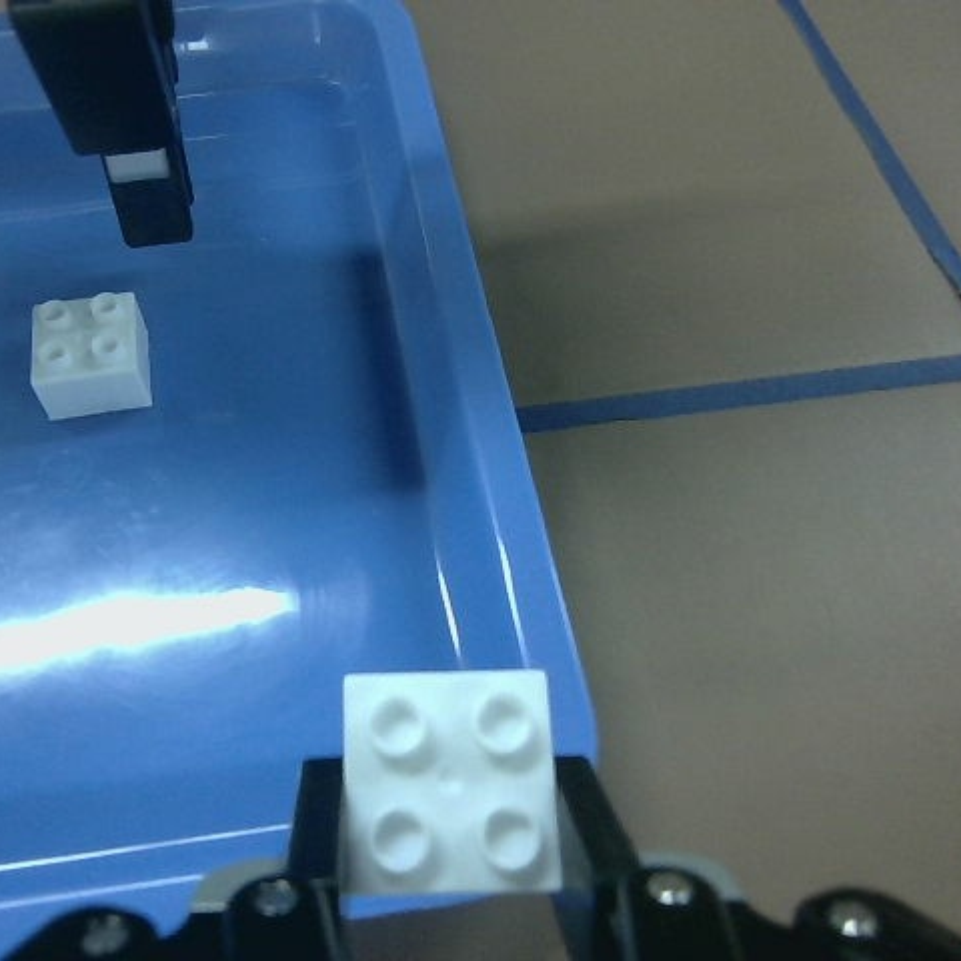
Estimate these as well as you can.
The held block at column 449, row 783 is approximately 3.1cm in width.
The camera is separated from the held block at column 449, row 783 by 13.7cm.
